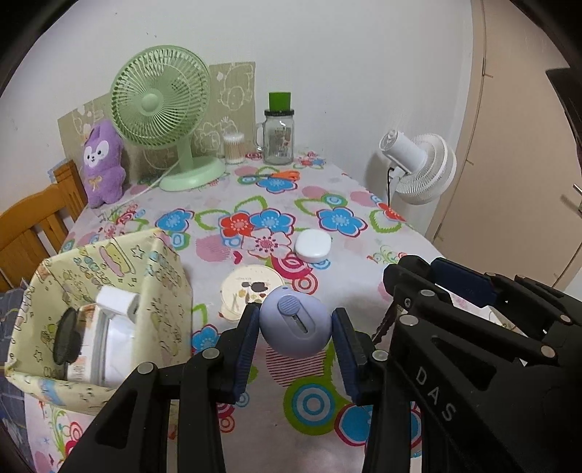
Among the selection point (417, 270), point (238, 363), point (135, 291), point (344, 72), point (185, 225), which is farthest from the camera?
point (344, 72)

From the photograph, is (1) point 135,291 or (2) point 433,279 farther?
(1) point 135,291

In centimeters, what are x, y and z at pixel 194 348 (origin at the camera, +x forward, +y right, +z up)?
(19.7, -10.1, -9.5)

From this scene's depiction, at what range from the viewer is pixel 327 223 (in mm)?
353

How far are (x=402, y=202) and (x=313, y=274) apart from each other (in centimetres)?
99.3

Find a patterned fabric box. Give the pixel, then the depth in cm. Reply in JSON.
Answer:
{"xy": [165, 287], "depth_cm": 16.0}

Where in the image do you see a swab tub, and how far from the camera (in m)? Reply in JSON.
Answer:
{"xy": [233, 148], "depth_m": 0.518}

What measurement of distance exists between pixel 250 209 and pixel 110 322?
0.285 metres

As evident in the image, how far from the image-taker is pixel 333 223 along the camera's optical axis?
353 mm

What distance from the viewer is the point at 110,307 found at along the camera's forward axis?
0.162 m

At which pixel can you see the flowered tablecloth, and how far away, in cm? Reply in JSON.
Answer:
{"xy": [328, 364], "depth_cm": 19.3}

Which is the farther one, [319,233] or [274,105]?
[274,105]

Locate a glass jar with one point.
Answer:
[279,138]

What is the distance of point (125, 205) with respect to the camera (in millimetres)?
407

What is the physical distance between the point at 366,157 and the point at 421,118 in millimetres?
349

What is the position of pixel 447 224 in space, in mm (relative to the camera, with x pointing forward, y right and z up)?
(1094, 921, 179)

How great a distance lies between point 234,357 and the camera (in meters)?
0.075

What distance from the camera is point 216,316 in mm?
227

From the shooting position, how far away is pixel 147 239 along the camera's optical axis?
179mm

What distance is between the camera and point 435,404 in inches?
1.51

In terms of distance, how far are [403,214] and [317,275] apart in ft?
3.446

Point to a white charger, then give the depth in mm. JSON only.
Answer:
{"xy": [116, 303], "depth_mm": 165}

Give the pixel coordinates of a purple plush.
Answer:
[101, 163]
